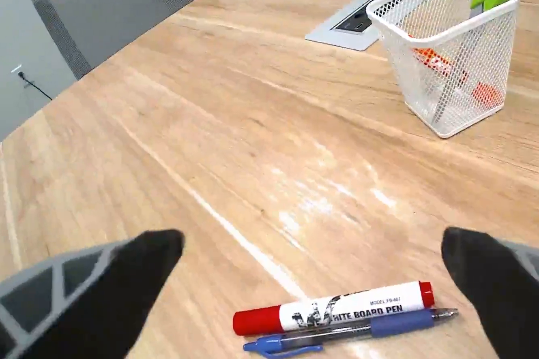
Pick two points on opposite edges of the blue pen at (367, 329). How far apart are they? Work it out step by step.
Real size ≈ 13.6 cm
Edges: (250, 351), (457, 313)
Apparent size = sqrt((457 - 250)^2 + (351 - 313)^2) = 210 px
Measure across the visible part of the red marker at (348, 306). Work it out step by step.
Real size ≈ 13.5 cm
Edges: (233, 327), (432, 292)
Apparent size = sqrt((432 - 233)^2 + (327 - 292)^2) = 202 px
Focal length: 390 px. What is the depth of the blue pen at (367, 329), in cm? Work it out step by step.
Depth = focal length * real size / apparent size = 390 * 13.6 / 210 = 25.3 cm
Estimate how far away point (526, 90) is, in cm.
35.9
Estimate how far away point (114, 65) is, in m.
0.791
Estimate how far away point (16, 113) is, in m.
2.121
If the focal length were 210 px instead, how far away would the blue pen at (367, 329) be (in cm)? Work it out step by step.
Depth = focal length * real size / apparent size = 210 * 13.6 / 210 = 13.6 cm
